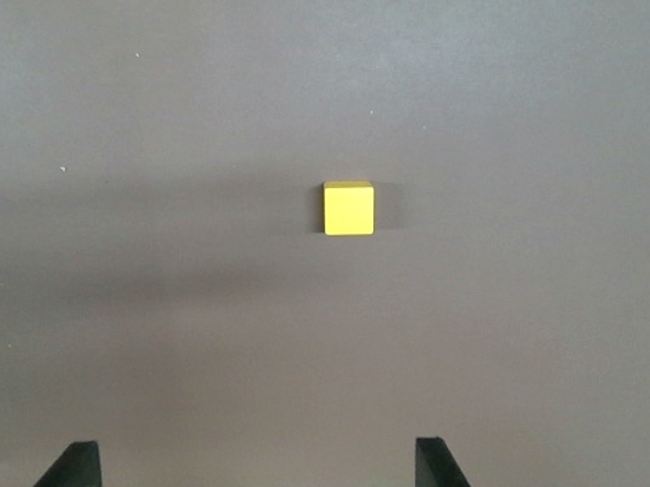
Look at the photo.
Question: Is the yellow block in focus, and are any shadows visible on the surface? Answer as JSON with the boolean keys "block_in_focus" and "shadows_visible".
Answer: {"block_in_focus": true, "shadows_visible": true}

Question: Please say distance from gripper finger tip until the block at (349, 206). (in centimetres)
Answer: About 41.0 cm.

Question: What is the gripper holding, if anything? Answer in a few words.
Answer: Nothing, it's empty

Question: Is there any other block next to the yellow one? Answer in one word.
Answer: No

